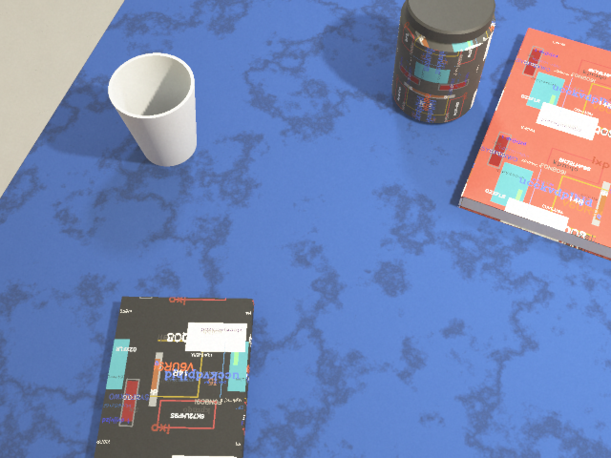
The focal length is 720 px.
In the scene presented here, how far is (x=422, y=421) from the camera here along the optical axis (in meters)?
0.595

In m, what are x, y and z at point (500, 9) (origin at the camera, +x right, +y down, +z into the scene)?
(0.228, -0.257, 0.834)

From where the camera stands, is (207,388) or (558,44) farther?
(558,44)

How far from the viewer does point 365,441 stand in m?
0.588

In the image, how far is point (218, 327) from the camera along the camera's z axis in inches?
24.77

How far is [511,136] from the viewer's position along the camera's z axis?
715 mm

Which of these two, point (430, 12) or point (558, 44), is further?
point (558, 44)

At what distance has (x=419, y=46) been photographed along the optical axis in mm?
664

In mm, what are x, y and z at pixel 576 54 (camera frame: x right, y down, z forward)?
(292, -188, 768)

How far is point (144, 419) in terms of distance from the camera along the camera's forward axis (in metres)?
0.590

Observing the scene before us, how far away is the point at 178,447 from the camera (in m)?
0.578

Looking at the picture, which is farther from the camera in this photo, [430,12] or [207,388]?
[430,12]

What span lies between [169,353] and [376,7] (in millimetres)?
473

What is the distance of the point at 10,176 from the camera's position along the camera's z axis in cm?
184.1

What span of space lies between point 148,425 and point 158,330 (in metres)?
0.082

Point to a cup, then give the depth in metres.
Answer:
(154, 95), 0.723 metres

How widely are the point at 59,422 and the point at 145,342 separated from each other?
0.094m

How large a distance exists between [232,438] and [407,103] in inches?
14.76

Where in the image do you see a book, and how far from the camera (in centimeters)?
(574,146), 70.7 centimeters
